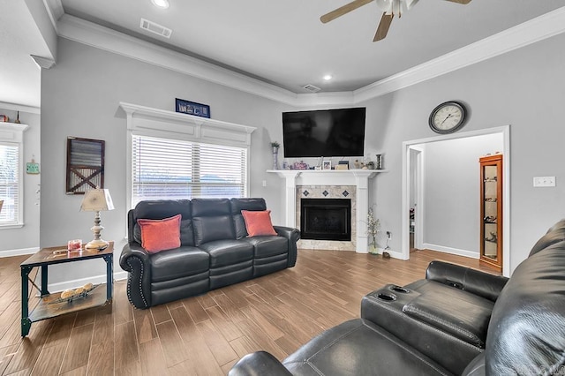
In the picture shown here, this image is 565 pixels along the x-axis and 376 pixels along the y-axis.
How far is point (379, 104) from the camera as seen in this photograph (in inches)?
176

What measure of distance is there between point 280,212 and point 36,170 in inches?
185

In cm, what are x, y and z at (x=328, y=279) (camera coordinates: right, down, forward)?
(64, 126, 315)

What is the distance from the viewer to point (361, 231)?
4.51 meters

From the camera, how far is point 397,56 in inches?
140

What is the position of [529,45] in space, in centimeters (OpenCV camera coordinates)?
(304, -176, 283)

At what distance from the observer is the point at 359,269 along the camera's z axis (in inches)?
140

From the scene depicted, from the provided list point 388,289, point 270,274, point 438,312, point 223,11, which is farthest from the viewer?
point 270,274

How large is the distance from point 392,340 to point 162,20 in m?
3.83

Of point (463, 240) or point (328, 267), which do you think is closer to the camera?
point (328, 267)

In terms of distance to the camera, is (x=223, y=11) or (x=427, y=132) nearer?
(x=223, y=11)

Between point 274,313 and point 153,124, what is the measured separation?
3029 millimetres

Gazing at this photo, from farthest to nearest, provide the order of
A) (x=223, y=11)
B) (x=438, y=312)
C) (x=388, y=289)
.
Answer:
1. (x=223, y=11)
2. (x=388, y=289)
3. (x=438, y=312)

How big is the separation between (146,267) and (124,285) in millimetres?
1055

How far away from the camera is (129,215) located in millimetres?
2891

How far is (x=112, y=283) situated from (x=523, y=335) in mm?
3095

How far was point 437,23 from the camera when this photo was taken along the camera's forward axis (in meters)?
2.80

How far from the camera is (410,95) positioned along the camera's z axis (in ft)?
13.2

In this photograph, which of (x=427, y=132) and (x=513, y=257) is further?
(x=427, y=132)

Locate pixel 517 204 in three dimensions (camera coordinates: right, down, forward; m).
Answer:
(2.98, 0.21, 2.91)

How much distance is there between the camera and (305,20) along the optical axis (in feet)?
9.13

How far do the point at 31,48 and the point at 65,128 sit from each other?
0.84m

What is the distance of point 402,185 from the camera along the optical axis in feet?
13.5
